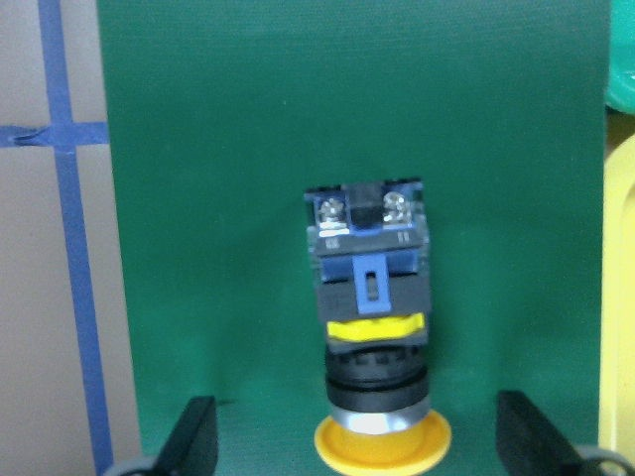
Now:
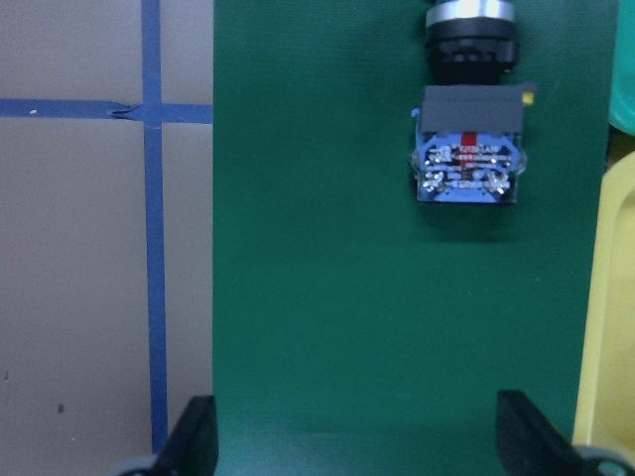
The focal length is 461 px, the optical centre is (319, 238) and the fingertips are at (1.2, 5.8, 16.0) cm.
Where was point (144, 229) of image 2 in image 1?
[67, 274]
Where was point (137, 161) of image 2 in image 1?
[50, 192]
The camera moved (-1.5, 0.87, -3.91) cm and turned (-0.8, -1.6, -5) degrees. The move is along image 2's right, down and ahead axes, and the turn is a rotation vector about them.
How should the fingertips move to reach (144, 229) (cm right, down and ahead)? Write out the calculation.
Match in image 1: (67, 274)
Lens distortion: small
Without the rotation = (67, 274) rotated by (0.8, 1.6, 5) degrees = (82, 246)
Shift in x = 82 - 144 = -62 px
Pixels from centre = 82 - 319 = -237 px
Depth = (focal length * move right - pixels from centre * move ahead) / shift = (461 * (-1.5) - (-237) * (-3.91)) / (-62) = (-691.5 - 926.67) / (-62) = -1618.17 / (-62) = 26.1 cm
Right of the camera = (x - centre x) * depth / focal length = (144 - 319) * 26.1 / 461 = -9.9 cm
Down from the camera = (y - centre y) * depth / focal length = (229 - 238) * 26.1 / 461 = -0.5 cm
Offset = (right, down, depth) - fingertips = (-9.9, -0.5, 26.1) - (1.2, 5.8, 16.0) = (-11.1, -6.3, 10.1) cm
If I closed now, would that point be between the fingertips? no
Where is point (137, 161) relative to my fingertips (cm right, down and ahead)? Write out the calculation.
Match in image 1: (50, 192)
Lens distortion: small
Without the rotation = (50, 192) rotated by (0.8, 1.6, 5) degrees = (72, 164)
Shift in x = 72 - 137 = -65 px
Pixels from centre = 72 - 319 = -247 px
Depth = (focal length * move right - pixels from centre * move ahead) / shift = (461 * (-1.5) - (-247) * (-3.91)) / (-65) = (-691.5 - 965.77) / (-65) = -1657.27 / (-65) = 25.5 cm
Right of the camera = (x - centre x) * depth / focal length = (137 - 319) * 25.5 / 461 = -10.1 cm
Down from the camera = (y - centre y) * depth / focal length = (161 - 238) * 25.5 / 461 = -4.3 cm
Offset = (right, down, depth) - fingertips = (-10.1, -4.3, 25.5) - (1.2, 5.8, 16.0) = (-11.3, -10.1, 9.5) cm
If I closed now, would that point be between the fingertips? no
